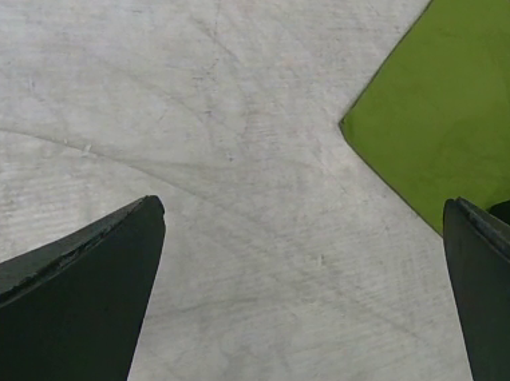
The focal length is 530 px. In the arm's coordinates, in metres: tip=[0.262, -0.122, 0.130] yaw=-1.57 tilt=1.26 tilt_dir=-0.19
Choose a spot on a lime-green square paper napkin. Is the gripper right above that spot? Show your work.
Lime-green square paper napkin: at (473, 114)
Where the gripper would land: (190, 251)
Error right in the image ≈ 0.184 m
Error up in the image ≈ 0.105 m
Image right, in the arm's axes = (cos(yaw), sin(yaw)) = (cos(-1.57), sin(-1.57)) = (0.001, -1.000)
Image up, in the arm's axes = (-sin(yaw), cos(yaw)) = (1.000, 0.001)
Move = error right * image right + error up * image up = 0.184 * (0.001, -1.000) + 0.105 * (1.000, 0.001) = (0.105, -0.184) m
New position = tip + move = (0.262, -0.122) + (0.105, -0.184) = (0.367, -0.306) m
Length of the move = sqrt(0.105^2 + (-0.184)^2) = 0.212 m
Lined up (within 0.02 m)? 0.212 >= 0.02, so no
